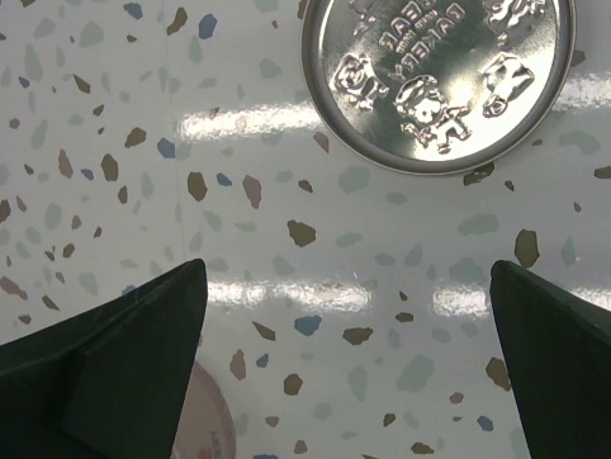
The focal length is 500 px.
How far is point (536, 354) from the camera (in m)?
0.112
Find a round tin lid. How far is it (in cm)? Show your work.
Position in the image: (439, 24)
Edges: (303, 37), (573, 37)
Size in the image = 573 - 303 = 270 px
True size ≈ 13.9 cm
Depth = focal length · true size / size in the image = 500 · 13.9 / 270 = 25.7 cm
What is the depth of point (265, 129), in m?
0.299
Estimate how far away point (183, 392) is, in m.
0.128
